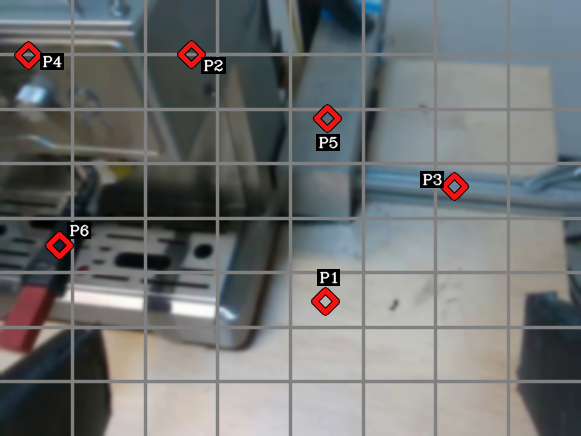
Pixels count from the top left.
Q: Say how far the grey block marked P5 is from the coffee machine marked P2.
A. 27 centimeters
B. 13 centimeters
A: A
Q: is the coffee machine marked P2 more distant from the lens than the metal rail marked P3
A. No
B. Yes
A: A
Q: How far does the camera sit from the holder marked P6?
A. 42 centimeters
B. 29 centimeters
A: A
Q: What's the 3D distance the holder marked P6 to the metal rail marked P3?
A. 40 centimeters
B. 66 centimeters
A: A
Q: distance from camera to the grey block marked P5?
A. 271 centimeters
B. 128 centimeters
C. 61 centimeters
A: C
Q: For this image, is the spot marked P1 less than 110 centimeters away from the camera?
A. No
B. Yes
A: B
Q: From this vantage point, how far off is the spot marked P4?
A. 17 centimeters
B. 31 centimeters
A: B
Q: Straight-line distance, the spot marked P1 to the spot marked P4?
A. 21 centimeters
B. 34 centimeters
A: B
